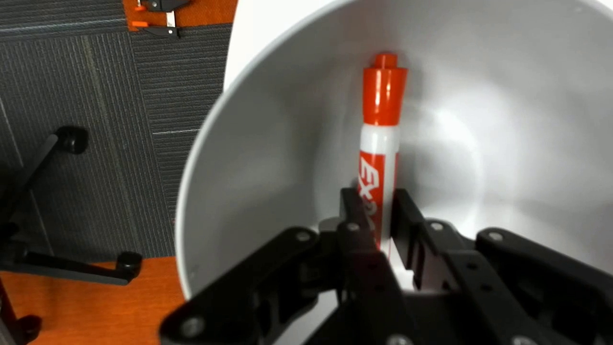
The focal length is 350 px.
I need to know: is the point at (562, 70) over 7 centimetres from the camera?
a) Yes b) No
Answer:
a)
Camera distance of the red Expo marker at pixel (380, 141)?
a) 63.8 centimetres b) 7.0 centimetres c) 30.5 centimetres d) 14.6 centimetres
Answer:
d)
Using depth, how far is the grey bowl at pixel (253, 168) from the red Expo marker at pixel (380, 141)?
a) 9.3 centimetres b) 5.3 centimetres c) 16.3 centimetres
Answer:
b)
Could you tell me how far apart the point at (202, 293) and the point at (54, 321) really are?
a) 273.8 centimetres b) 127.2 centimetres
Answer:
b)
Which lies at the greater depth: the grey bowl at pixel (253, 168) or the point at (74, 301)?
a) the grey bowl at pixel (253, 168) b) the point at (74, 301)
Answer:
b)
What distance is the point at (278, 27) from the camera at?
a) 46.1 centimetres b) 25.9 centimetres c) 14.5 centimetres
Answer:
c)
